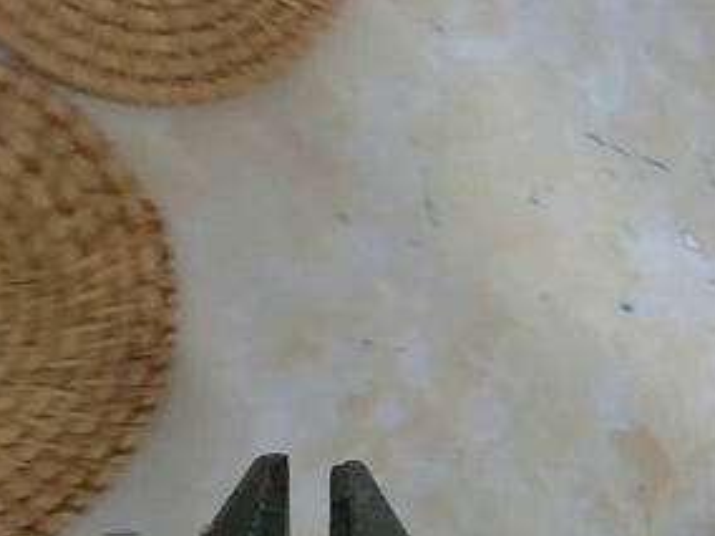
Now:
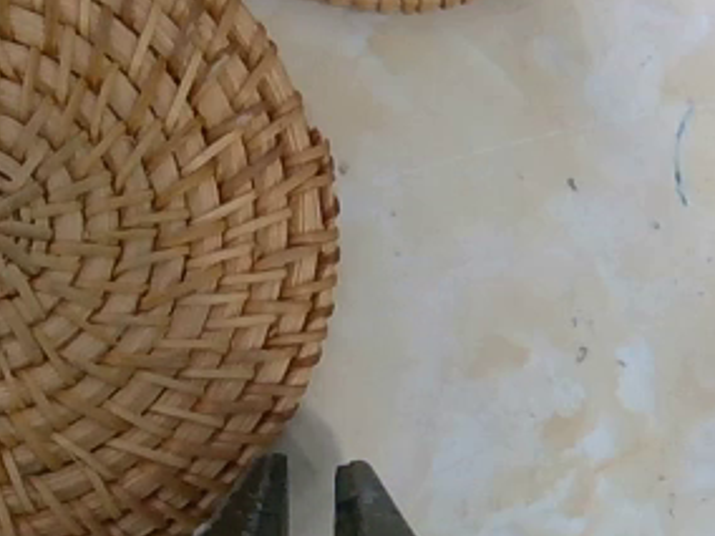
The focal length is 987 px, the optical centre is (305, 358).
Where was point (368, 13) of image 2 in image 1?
[164, 108]
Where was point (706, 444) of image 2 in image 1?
[481, 408]
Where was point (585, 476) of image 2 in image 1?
[382, 440]
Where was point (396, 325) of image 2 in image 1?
[213, 335]
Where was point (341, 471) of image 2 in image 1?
on the gripper
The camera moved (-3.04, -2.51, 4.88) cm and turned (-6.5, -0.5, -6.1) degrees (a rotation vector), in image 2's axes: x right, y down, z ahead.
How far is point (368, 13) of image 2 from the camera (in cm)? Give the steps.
Same point in image 1: (164, 108)
Lens distortion: small
Without the rotation = (164, 108) rotated by (6.5, 0.5, 6.1) degrees = (202, -29)
Parallax in x = 202 − 368 = -166 px
Pixels from centre = 202 − 305 = -103 px
Depth = (focal length × move right − pixels from centre × move ahead) ÷ parallax = (987 × (-3.04) − (-103) × 4.88) ÷ (-166) = (-3000.48 − (-502.64)) ÷ (-166) = -2497.84 ÷ (-166) = 15.0 cm
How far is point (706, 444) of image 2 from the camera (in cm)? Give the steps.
Same point in image 1: (481, 408)
Lens distortion: small
Without the rotation = (481, 408) rotated by (6.5, 0.5, 6.1) degrees = (489, 315)
Parallax in x = 489 − 706 = -217 px
Pixels from centre = 489 − 305 = 184 px
Depth = (focal length × move right − pixels from centre × move ahead) ÷ parallax = (987 × (-3.04) − 184 × 4.88) ÷ (-217) = (-3000.48 − 897.92) ÷ (-217) = -3898.4 ÷ (-217) = 18.0 cm
